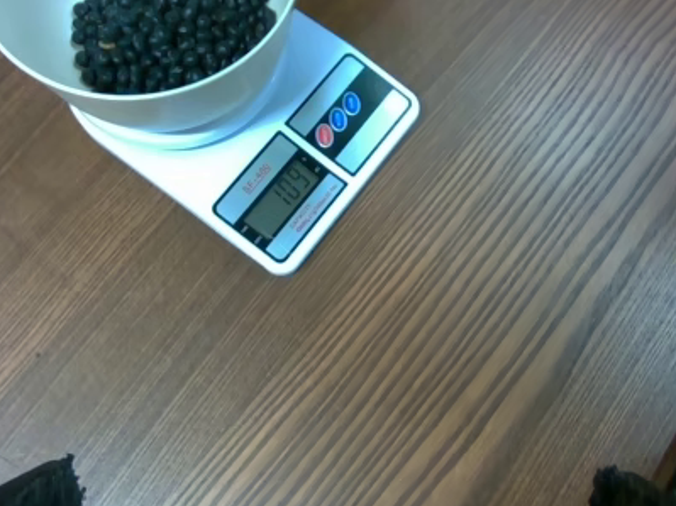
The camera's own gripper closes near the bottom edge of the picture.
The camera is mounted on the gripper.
To bring the tool in line with the bowl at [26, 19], nudge it left.
In the wrist camera frame, the gripper points at the bowl by going up.
Moving straight along its axis, the tool tip reaches the level of the bowl after 26.3 centimetres.
